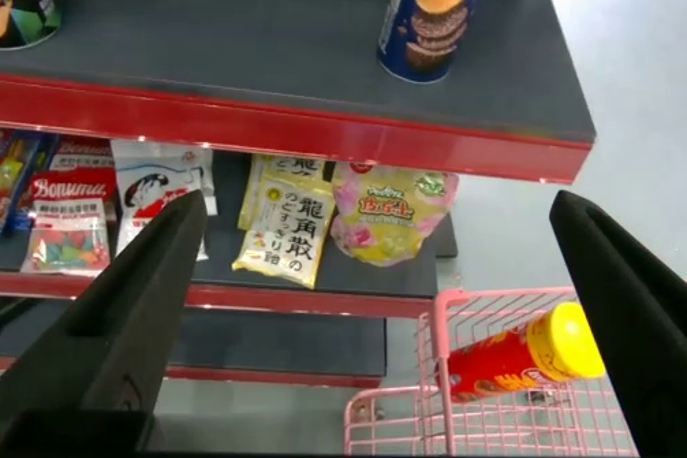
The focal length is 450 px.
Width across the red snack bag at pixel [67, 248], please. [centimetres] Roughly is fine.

approximately 11 centimetres

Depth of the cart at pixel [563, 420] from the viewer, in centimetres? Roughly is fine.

approximately 112 centimetres

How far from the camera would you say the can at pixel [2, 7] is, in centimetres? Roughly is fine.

approximately 31 centimetres

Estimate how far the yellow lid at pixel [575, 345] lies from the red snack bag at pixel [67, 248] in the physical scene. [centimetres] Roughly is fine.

approximately 69 centimetres

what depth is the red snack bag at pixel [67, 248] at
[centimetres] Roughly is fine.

approximately 68 centimetres

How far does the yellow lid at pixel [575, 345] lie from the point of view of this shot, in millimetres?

approximately 406 millimetres

